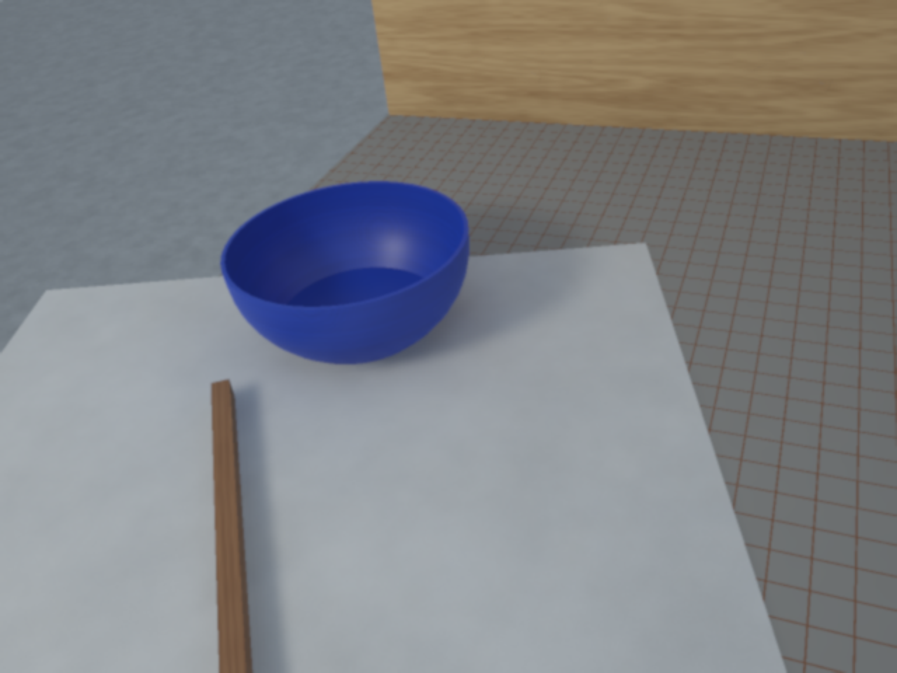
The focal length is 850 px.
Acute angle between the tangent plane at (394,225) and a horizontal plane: 69 degrees
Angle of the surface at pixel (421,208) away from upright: 7 degrees
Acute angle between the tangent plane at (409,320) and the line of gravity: 13 degrees
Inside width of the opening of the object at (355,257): 5.3 inches
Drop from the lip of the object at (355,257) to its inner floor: 2.0 inches
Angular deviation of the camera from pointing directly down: 54 degrees
